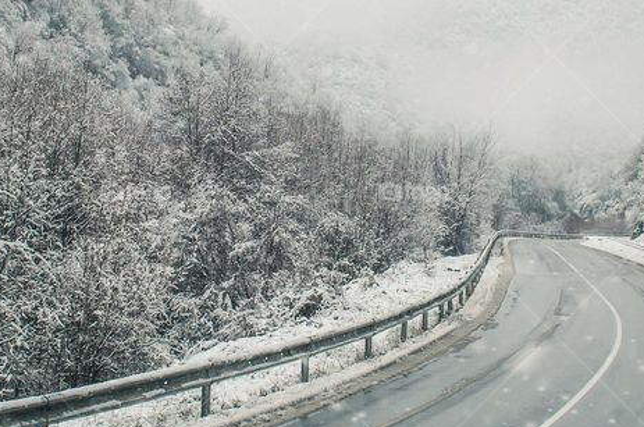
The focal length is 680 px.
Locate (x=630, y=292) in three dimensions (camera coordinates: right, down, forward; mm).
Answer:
(11950, 3068, 25210)

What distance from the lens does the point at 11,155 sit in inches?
644

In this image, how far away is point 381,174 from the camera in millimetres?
44097

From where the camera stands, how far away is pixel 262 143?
27.2 meters

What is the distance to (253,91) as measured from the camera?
94.6 ft

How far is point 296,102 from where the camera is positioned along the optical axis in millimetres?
78314

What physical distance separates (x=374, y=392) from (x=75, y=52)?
64.0 metres

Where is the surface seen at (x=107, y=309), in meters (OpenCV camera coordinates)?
(-4.40, 2.01, 14.64)

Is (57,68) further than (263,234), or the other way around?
(57,68)

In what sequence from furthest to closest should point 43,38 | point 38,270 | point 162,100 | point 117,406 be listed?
point 43,38
point 162,100
point 38,270
point 117,406

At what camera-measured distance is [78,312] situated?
14.4 meters

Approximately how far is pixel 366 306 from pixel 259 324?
11.8 ft

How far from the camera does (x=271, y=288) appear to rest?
25.5 m

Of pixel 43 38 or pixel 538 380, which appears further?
pixel 43 38

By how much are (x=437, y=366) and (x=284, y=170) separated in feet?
48.7

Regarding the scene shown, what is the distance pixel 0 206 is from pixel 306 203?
13.1 m

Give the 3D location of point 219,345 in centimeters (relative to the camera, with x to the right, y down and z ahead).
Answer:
(-270, 354, 1850)

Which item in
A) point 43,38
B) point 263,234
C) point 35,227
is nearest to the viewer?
point 35,227

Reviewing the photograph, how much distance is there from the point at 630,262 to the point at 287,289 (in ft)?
85.2

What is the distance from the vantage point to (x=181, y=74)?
29.3m

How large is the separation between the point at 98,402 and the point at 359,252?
24812 mm

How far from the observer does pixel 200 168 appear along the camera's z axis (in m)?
26.2
